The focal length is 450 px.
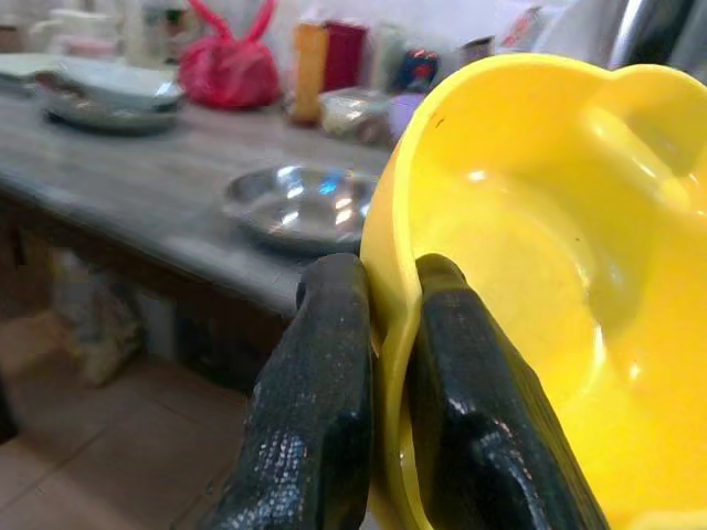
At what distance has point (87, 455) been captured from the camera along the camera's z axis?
930 mm

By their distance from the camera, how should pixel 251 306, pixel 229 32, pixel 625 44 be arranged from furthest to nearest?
1. pixel 229 32
2. pixel 625 44
3. pixel 251 306

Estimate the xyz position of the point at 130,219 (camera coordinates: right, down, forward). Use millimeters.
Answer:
(-183, -33, 377)

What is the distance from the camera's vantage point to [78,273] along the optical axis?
0.923 meters

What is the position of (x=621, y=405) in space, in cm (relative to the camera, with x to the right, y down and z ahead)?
(8.6, 4.6, 14.0)

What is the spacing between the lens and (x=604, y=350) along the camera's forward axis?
0.487ft

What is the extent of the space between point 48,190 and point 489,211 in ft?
1.340

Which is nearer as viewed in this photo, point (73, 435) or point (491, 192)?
point (491, 192)

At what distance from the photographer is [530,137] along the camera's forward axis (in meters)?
0.132

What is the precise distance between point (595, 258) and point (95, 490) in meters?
1.027

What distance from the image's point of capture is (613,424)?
13.6 centimetres

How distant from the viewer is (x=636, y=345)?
147mm

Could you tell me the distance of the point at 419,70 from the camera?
814 mm

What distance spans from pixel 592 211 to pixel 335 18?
0.900 metres

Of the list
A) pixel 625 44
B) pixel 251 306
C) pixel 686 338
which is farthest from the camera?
pixel 625 44

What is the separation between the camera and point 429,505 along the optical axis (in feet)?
0.213

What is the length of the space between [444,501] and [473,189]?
0.101 m

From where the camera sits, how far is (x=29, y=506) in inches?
32.81

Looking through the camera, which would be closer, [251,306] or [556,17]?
[251,306]

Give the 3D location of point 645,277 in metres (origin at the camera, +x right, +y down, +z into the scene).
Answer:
(0.099, 0.007, 0.149)

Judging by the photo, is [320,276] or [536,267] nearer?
[320,276]

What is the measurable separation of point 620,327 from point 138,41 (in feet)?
3.222

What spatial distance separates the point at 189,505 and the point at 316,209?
754 mm
